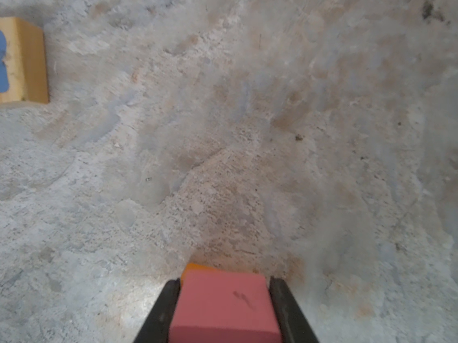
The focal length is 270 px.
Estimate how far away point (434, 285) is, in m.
0.113
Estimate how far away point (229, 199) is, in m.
0.116
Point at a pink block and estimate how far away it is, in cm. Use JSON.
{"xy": [224, 329], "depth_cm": 7.0}
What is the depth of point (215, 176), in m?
0.116
